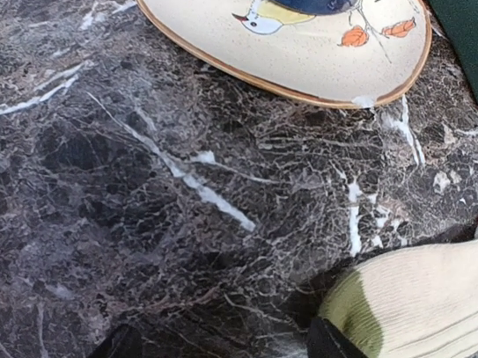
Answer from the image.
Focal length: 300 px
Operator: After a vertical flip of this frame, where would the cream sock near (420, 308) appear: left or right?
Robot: right
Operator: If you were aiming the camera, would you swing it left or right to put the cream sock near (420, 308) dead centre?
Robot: right
